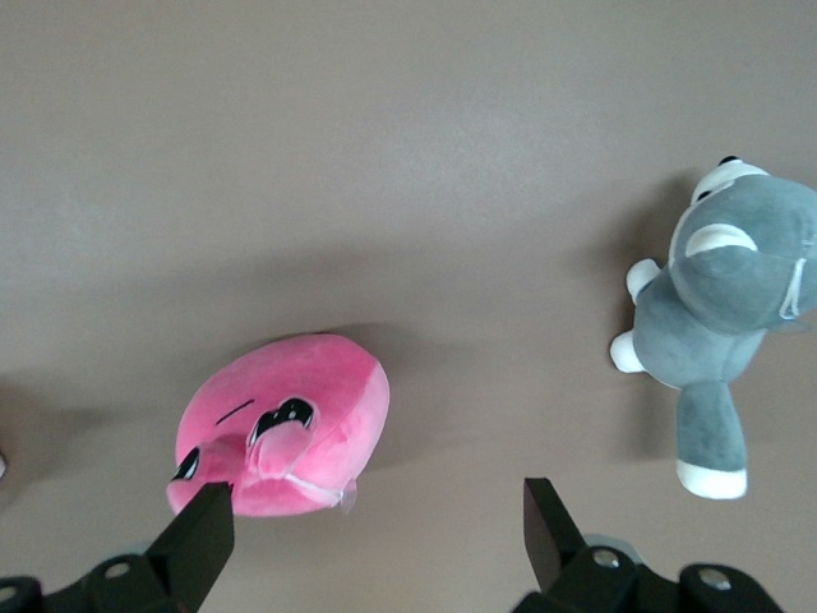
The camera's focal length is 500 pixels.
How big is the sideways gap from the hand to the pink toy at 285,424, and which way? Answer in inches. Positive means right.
-2.7

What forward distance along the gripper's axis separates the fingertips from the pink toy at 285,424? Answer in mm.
148

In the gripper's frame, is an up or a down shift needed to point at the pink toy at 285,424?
down

